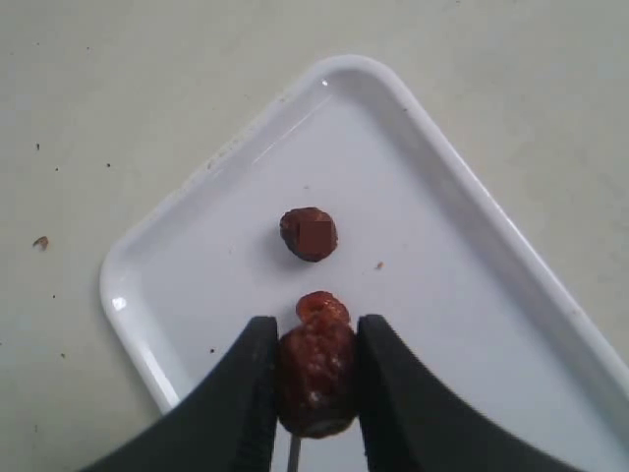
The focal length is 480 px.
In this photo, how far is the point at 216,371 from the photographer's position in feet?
0.294

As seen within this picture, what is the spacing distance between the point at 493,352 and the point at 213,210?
5.84 inches

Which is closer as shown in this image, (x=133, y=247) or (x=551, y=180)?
(x=551, y=180)

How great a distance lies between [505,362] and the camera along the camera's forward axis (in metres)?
0.206

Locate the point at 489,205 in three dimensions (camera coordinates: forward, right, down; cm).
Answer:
(20.2, 7.3, -0.5)

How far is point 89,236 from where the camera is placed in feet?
0.922

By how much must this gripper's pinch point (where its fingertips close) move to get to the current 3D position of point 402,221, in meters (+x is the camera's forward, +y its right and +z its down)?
(0.098, 0.039, -0.032)

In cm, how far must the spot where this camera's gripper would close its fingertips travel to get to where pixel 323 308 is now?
9.8

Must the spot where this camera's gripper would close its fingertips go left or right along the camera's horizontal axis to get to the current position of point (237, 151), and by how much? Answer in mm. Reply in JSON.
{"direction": "left", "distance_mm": 39}

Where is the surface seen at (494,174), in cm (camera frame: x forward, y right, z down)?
(20.5, 7.7, -1.8)

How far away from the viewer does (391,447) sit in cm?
7.9

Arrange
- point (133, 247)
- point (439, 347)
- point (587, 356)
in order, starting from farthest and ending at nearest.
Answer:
point (133, 247), point (439, 347), point (587, 356)

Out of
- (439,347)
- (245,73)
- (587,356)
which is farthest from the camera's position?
(245,73)

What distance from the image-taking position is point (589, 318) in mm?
195

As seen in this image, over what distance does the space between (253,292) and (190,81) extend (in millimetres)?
115

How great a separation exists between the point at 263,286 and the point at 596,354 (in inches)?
5.74

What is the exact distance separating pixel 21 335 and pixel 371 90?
0.259 metres

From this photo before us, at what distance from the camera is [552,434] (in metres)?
0.201

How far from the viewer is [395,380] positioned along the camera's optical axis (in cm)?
8.6

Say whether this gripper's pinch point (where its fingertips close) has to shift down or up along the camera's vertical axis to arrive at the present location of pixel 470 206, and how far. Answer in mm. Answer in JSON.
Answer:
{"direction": "up", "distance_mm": 38}

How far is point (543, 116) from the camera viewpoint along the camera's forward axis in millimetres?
198

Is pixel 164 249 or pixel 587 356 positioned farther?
pixel 164 249

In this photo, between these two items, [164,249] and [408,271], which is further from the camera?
[164,249]

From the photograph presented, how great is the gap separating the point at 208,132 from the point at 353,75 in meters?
0.082

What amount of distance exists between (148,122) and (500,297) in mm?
197

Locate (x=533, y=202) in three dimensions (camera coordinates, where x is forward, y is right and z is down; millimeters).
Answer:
(200, 91, -6)

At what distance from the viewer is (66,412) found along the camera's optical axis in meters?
0.293
